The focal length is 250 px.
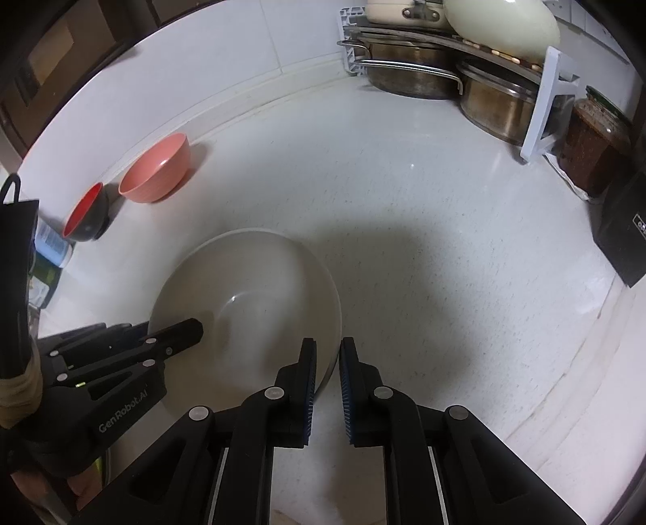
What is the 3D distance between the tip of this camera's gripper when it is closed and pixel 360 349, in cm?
3.2

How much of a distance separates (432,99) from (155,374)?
1.496 ft

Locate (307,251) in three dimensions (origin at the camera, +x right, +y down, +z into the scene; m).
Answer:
(-0.010, -0.014, 0.136)

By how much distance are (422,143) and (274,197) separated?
176 mm

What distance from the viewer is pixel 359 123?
0.903 feet

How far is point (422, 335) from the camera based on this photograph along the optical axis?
0.489 ft

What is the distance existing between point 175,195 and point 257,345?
245 millimetres

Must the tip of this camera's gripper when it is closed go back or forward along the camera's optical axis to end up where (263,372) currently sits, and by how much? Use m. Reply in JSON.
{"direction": "forward", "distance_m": 0.020}

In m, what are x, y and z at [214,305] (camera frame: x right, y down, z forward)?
(-0.079, 0.020, 0.165)

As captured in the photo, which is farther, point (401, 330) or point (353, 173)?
point (353, 173)

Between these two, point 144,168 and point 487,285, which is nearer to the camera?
point 487,285

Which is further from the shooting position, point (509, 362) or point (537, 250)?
point (537, 250)

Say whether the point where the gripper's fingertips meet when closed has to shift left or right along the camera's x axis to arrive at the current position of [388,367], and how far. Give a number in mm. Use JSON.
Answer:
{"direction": "right", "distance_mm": 38}

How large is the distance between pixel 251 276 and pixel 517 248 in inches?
8.33

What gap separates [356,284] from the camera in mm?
174

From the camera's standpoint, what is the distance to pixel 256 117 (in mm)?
338

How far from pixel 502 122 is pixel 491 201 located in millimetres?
145

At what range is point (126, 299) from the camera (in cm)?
20.9

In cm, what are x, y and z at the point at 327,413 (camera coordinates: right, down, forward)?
(0.1, 8.3, 13.7)

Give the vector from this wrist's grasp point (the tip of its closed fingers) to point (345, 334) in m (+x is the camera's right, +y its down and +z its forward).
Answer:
(0.012, 0.000, 0.029)

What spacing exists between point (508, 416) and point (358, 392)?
12.4 centimetres

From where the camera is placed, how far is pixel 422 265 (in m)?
0.17

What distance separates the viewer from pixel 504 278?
153mm

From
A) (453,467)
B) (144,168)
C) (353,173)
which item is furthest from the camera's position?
(144,168)

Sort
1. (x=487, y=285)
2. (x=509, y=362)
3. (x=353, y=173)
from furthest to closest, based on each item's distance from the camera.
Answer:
1. (x=353, y=173)
2. (x=487, y=285)
3. (x=509, y=362)

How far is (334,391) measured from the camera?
143 mm

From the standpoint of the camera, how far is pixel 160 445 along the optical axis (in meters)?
0.05
